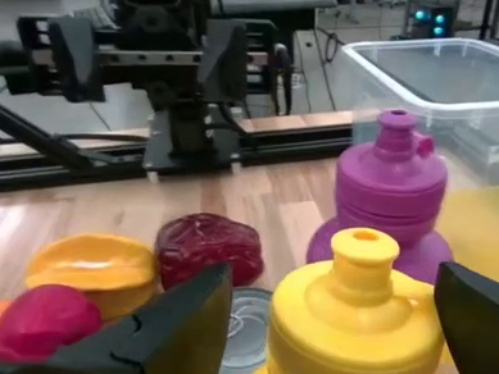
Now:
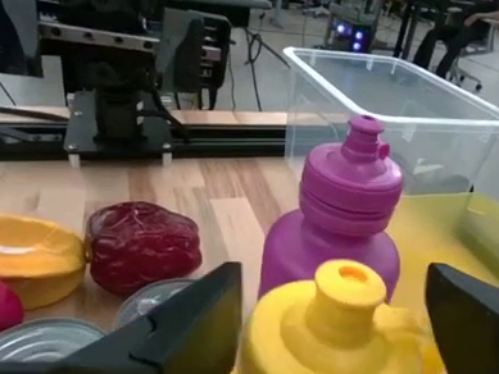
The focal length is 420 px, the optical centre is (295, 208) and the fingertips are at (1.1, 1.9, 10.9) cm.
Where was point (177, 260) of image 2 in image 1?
[239, 269]
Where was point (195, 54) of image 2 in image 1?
[241, 61]
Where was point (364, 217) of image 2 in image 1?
[403, 220]
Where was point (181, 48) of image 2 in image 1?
[224, 56]
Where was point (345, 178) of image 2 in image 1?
[377, 181]
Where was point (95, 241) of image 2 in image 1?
[161, 254]
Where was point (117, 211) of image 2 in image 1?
[182, 224]
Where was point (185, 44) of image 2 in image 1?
[228, 52]
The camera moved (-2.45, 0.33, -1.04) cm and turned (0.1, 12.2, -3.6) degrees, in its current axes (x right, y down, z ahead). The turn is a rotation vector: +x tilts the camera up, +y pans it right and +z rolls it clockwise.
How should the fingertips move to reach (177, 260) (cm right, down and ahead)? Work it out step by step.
Match in image 1: (239, 269)
Lens distortion: small
Corrected for the turn = (239, 269) rotated by (-0.1, -12.2, 3.6) degrees = (140, 266)
Shift in x = 140 − 177 = -37 px
Pixels from centre = 140 − 295 = -155 px
Depth = (focal length × move right − pixels from centre × move ahead) ÷ shift = (420 × (-2.45) − (-155) × (-1.04)) ÷ (-37) = (-1029 − 161.2) ÷ (-37) = -1190.2 ÷ (-37) = 32.2 cm
Right of the camera = (x − centre x) × depth ÷ focal length = (177 − 295) × 32.2 ÷ 420 = -9.0 cm
Down from the camera = (y − centre y) × depth ÷ focal length = (260 − 208) × 32.2 ÷ 420 = 4.0 cm
Offset = (right, down, depth) − fingertips = (-9.0, 4.0, 32.2) − (1.1, 1.9, 10.9) = (-10.1, 2.1, 21.3) cm
Would closing now pinch that exact spot? no
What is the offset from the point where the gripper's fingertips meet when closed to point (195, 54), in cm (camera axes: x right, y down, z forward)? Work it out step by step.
Match in image 1: (241, 61)
Lens distortion: small
Corrected for the turn = (241, 61) rotated by (-0.1, -12.2, 3.6) degrees = (156, 48)
Shift in x = 156 − 195 = -39 px
Pixels from centre = 156 − 295 = -139 px
Depth = (focal length × move right − pixels from centre × move ahead) ÷ shift = (420 × (-2.45) − (-139) × (-1.04)) ÷ (-39) = (-1029 − 144.56) ÷ (-39) = -1173.56 ÷ (-39) = 30.1 cm
Right of the camera = (x − centre x) × depth ÷ focal length = (195 − 295) × 30.1 ÷ 420 = -7.2 cm
Down from the camera = (y − centre y) × depth ÷ focal length = (54 − 208) × 30.1 ÷ 420 = -11.0 cm
Offset = (right, down, depth) − fingertips = (-7.2, -11.0, 30.1) − (1.1, 1.9, 10.9) = (-8.3, -12.9, 19.2) cm
Would closing now pinch that exact spot? no
